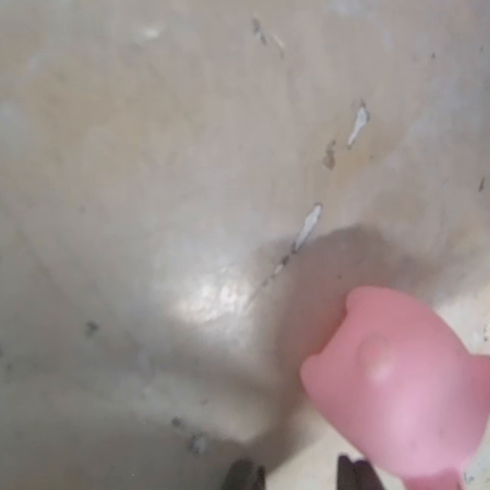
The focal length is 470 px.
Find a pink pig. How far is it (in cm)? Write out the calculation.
Location: (399, 384)
Edges: (326, 345), (477, 447)
Apparent size = sqrt((477 - 326)^2 + (447 - 345)^2) = 182 px
Physical size ≈ 3.3 cm
Distance from the camera = focal length * physical size / apparent size = 470 * 3.3 / 182 = 8.5 cm
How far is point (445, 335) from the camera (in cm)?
8.8
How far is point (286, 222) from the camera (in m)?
0.09
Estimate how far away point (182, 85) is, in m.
0.07
